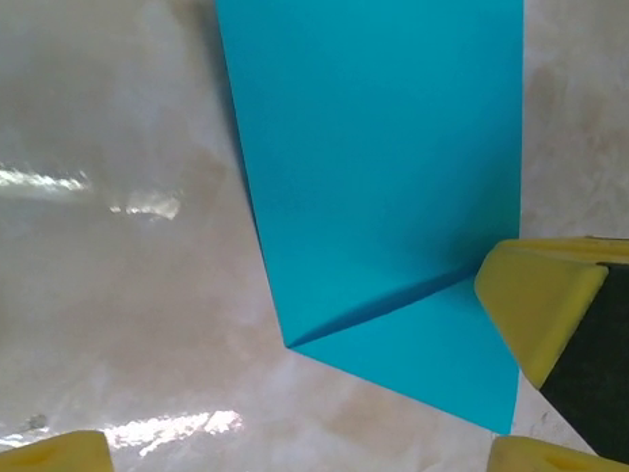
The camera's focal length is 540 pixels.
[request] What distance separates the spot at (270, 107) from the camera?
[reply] 141 mm
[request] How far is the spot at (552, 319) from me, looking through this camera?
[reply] 127 mm
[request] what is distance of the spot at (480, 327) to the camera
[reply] 201 mm
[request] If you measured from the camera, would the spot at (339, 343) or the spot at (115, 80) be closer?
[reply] the spot at (115, 80)
